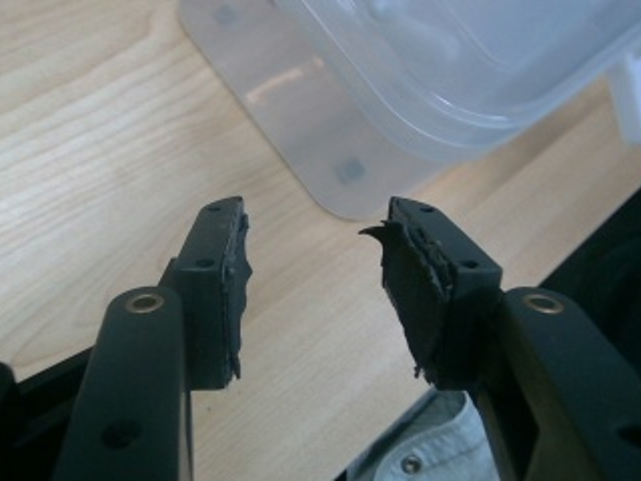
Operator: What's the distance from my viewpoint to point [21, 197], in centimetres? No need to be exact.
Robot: 20 cm
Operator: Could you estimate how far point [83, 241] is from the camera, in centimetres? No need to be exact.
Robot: 20 cm
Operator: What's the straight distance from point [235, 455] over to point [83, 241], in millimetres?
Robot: 123 mm
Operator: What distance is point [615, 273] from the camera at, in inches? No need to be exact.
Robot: 13 in
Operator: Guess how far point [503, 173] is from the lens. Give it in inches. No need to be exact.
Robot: 11 in
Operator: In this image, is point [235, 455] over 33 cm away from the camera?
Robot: no
